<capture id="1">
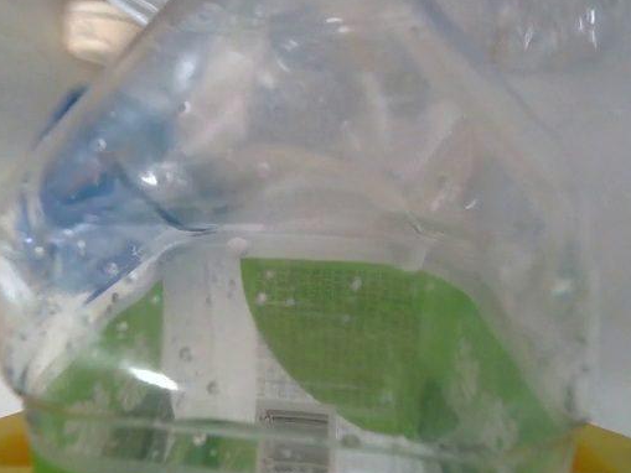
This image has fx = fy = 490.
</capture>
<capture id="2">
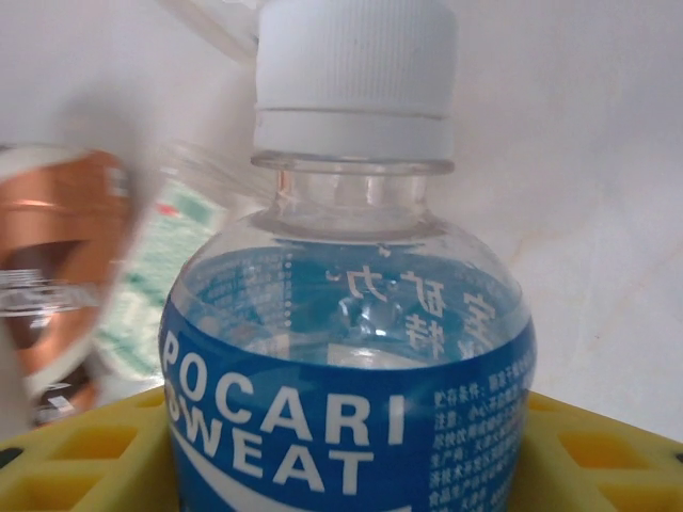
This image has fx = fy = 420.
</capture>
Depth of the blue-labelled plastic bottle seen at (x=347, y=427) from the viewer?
5.2 cm.

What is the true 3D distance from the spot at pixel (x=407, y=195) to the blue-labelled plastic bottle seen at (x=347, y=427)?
3.8 cm.

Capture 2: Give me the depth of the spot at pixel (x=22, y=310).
18.4 cm.

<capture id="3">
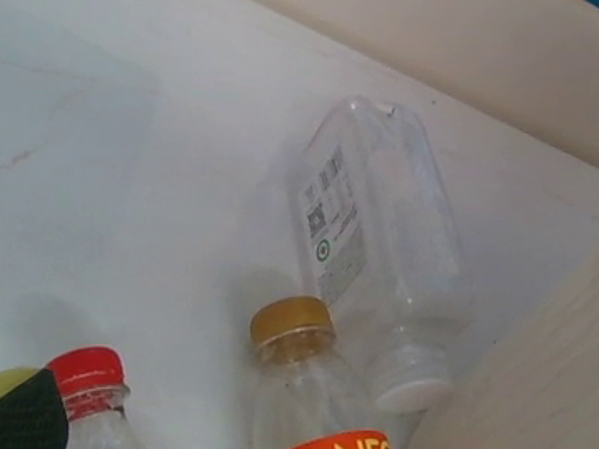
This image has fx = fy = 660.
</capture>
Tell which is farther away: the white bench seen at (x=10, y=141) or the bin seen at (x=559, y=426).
The white bench.

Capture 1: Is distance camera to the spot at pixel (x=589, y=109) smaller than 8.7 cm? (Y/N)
N.

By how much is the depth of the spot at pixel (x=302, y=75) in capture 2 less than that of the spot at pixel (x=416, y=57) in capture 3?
46.7 cm.

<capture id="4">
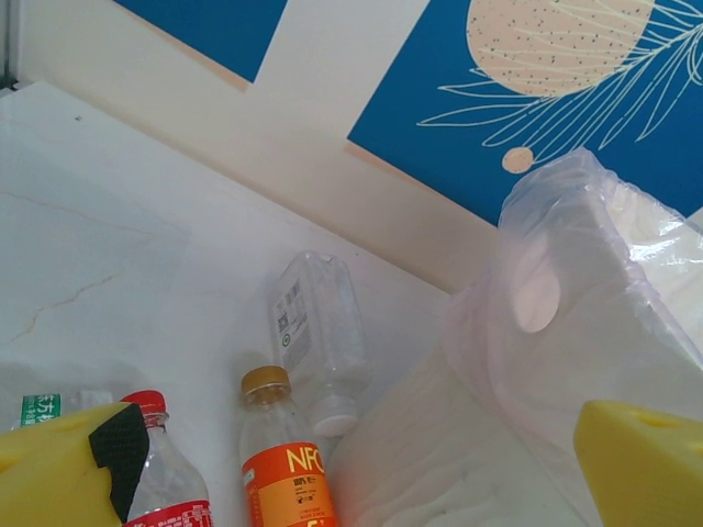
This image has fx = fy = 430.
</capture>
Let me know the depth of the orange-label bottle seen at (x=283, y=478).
29.0 cm.

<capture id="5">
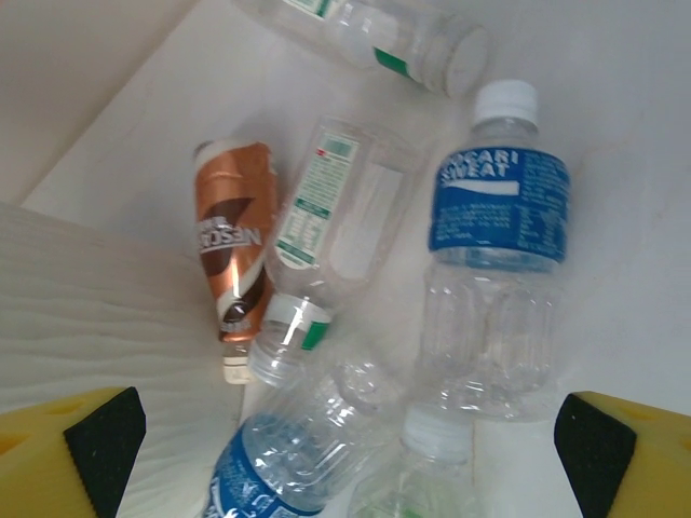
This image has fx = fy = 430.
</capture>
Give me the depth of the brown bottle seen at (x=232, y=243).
27.5 cm.

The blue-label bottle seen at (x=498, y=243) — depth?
17.9 cm.

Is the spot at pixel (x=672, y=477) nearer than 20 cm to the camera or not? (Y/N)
Y.

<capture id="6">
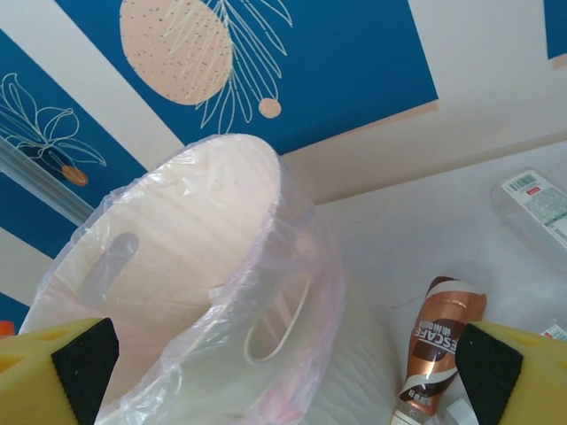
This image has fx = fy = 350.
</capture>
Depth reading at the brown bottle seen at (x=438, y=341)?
34.3 cm.

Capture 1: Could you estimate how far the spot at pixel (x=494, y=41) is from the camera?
15.5 cm.

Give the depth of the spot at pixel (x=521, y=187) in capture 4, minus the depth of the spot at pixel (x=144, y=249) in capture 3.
-10.3 cm.

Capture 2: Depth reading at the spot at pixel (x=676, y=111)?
15.8 cm.

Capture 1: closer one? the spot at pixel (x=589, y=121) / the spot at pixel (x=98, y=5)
The spot at pixel (x=589, y=121).

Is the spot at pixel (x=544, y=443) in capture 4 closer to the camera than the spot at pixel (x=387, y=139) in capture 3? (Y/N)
Y.

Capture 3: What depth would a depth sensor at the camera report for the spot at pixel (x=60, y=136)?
37.9 cm.

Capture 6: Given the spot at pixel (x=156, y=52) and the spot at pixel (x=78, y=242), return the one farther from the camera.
The spot at pixel (x=156, y=52).

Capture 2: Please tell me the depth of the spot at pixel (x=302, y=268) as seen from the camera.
6.4 cm.

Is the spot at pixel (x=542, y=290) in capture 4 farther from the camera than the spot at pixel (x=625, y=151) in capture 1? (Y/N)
Y.

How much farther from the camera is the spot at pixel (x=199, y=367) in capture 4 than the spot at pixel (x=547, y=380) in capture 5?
15.9 cm.

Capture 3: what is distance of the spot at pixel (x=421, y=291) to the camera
30.6 cm.

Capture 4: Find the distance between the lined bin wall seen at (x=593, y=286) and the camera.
17.1 cm.

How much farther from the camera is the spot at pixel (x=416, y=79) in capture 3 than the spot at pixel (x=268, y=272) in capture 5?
28.3 cm.

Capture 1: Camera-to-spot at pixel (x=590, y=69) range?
14.5 cm.

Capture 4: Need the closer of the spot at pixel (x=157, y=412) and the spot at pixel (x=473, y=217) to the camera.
The spot at pixel (x=157, y=412).

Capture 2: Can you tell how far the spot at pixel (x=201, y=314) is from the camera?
6.2 cm.

